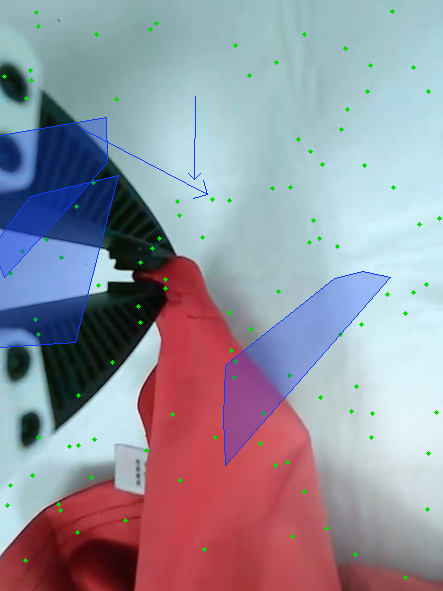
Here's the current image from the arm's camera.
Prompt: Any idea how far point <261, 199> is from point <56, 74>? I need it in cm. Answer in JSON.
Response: {"value_cm": 12.6}

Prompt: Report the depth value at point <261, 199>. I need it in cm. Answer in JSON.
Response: {"value_cm": 16.8}

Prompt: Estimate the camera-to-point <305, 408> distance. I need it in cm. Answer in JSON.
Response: {"value_cm": 15.8}

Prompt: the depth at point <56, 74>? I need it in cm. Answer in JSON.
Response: {"value_cm": 20.6}

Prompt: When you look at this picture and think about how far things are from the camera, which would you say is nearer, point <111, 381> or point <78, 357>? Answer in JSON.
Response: {"value": "point <78, 357>"}

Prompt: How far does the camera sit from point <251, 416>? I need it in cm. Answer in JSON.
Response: {"value_cm": 13.8}

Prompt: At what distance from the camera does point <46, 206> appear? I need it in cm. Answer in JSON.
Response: {"value_cm": 8.3}

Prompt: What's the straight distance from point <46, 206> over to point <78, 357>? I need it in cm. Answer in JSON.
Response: {"value_cm": 3.2}

